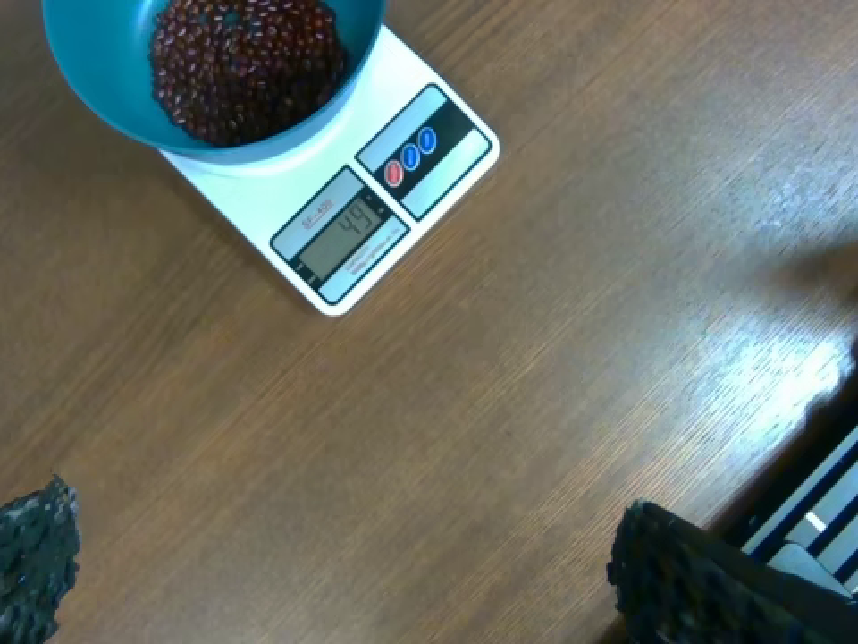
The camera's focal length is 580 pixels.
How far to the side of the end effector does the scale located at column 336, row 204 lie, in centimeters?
left 1.1 centimeters

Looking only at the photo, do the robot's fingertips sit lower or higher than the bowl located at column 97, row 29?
lower

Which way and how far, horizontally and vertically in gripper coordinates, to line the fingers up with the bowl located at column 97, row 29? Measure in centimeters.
left 13.8 centimeters / up 7.8 centimeters

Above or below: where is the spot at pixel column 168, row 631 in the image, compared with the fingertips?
below

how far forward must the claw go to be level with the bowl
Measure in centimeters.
27.3 centimeters

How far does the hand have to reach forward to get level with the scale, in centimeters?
27.6 centimeters

